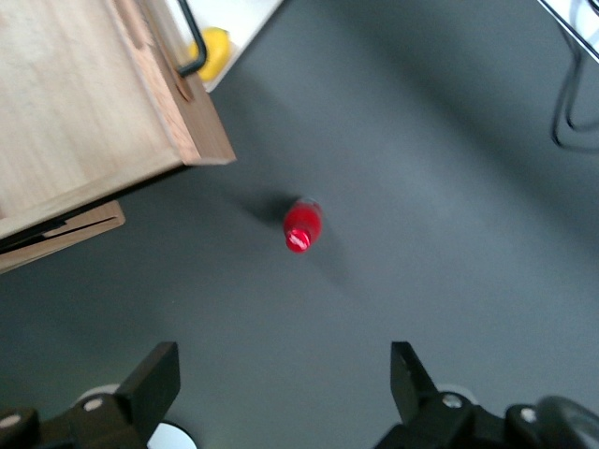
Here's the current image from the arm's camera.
I'd like the distance from the camera to the red bottle @ <301, 224>.
a: 73 centimeters
b: 44 centimeters
Answer:
b
distance from pixel <460, 223> to the red bottle @ <301, 224>?
a: 30 centimeters
b: 16 centimeters
Answer:
a
If I drew a straight line from pixel <127, 433> to pixel <493, 275>, how long would it be?
a: 254 centimeters
b: 65 centimeters
c: 128 centimeters
Answer:
b
Checking: how far is pixel <79, 407> from my camera right now?
a: 6 centimeters
b: 10 centimeters
Answer:
b
